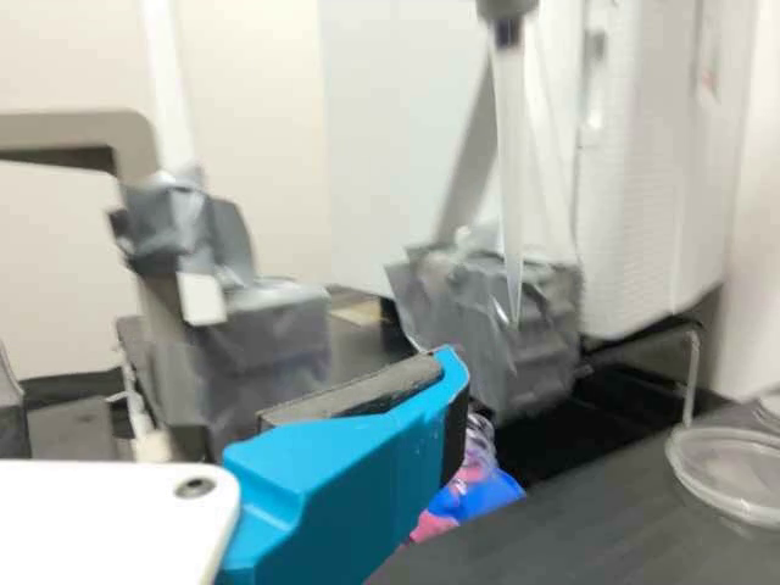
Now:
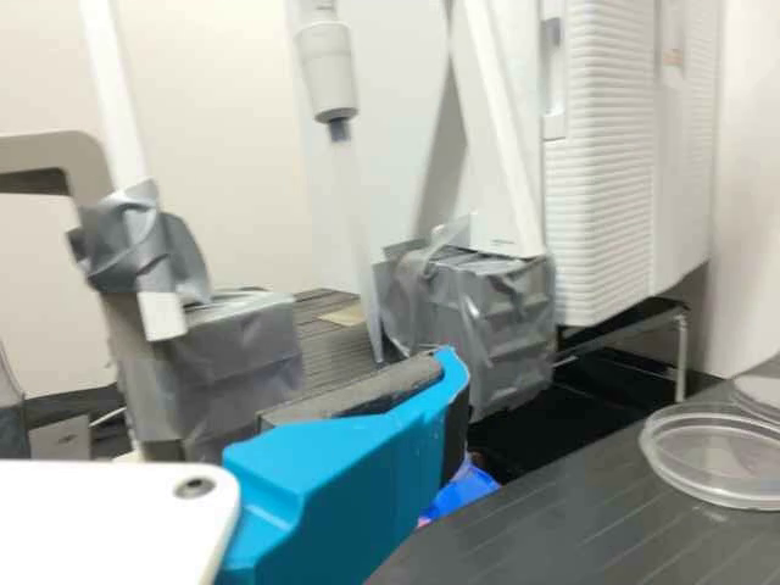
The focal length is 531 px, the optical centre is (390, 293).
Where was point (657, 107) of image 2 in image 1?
[689, 124]
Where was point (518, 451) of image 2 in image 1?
[525, 459]
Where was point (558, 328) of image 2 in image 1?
[580, 337]
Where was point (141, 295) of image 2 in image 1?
[182, 278]
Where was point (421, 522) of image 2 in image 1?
[445, 523]
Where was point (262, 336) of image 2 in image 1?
[293, 327]
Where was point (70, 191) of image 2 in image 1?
[116, 169]
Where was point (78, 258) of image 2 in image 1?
[116, 238]
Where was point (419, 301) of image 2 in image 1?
[444, 303]
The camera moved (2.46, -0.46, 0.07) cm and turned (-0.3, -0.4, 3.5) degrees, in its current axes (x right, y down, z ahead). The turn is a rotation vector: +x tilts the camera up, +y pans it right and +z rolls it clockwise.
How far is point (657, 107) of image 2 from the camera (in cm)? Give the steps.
Same point in image 1: (689, 124)
Lens distortion: small
Without the rotation = (689, 124) rotated by (0.3, 0.4, -3.5) degrees = (683, 102)
Parallax in x = 683 − 657 = 26 px
Pixels from centre = 683 − 390 = 293 px
Depth = (focal length × move right − pixels from centre × move ahead) ÷ parallax = (531 × 2.46 − 293 × 0.07) ÷ 26 = (1306.26 − 20.51) ÷ 26 = 1285.75 ÷ 26 = 49.5 cm
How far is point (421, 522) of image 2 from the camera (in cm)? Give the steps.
Same point in image 1: (445, 523)
Lens distortion: small
Without the rotation = (445, 523) rotated by (0.3, 0.4, -3.5) degrees = (462, 516)
Parallax in x = 462 − 421 = 41 px
Pixels from centre = 462 − 390 = 72 px
Depth = (focal length × move right − pixels from centre × move ahead) ÷ parallax = (531 × 2.46 − 72 × 0.07) ÷ 41 = (1306.26 − 5.04) ÷ 41 = 1301.22 ÷ 41 = 31.7 cm
